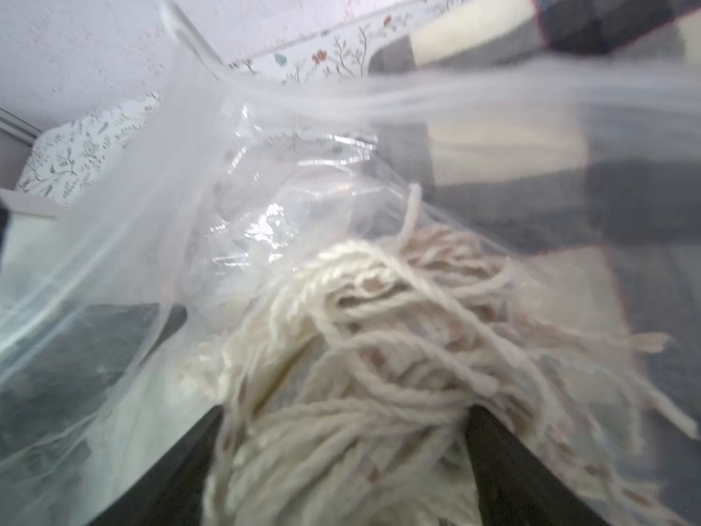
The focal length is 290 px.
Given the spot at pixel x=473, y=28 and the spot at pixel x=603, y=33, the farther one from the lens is the spot at pixel x=473, y=28.
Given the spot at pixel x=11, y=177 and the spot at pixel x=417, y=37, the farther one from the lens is the spot at pixel x=11, y=177.
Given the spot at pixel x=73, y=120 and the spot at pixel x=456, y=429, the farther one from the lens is the spot at pixel x=73, y=120.
